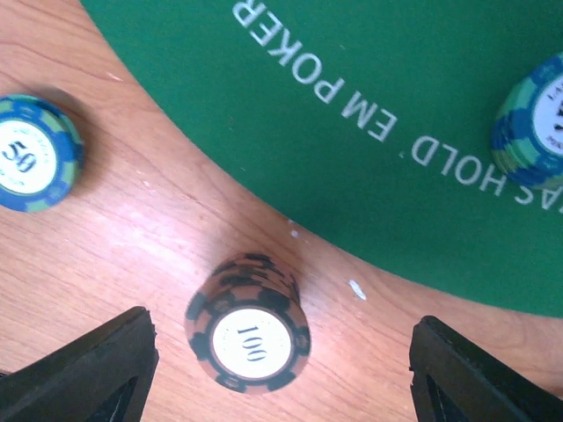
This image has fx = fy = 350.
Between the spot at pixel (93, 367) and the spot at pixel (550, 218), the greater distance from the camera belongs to the spot at pixel (550, 218).
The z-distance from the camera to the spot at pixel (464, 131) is 126 millimetres.
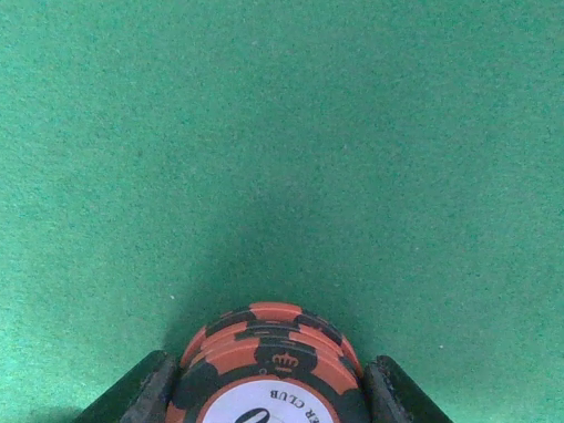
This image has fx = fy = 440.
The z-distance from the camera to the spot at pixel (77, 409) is 97 millimetres.
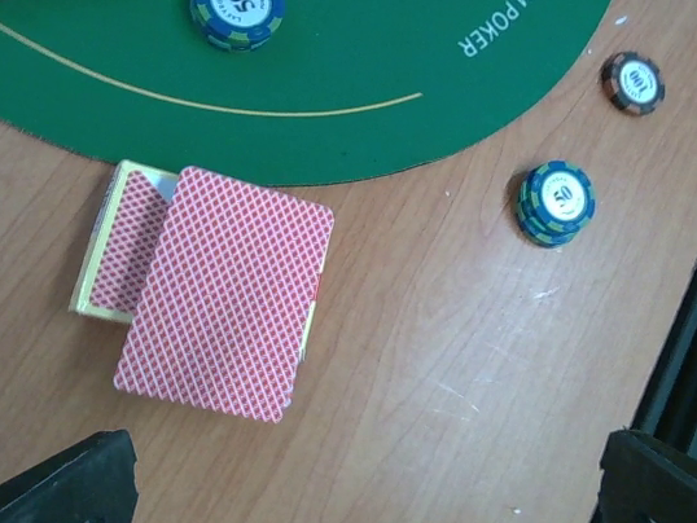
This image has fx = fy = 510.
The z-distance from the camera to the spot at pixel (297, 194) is 248 millimetres.
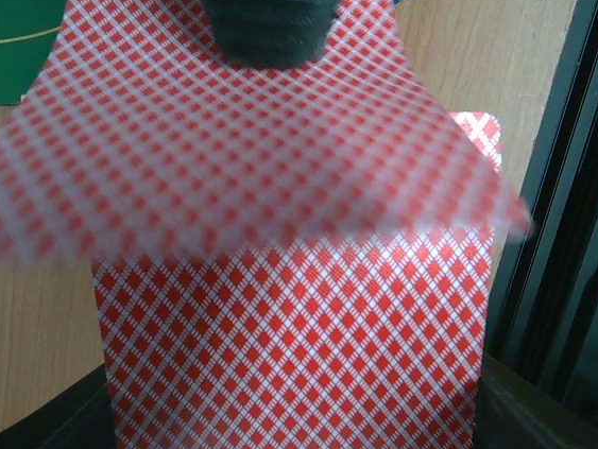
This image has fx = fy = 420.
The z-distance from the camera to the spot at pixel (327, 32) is 74 millimetres.
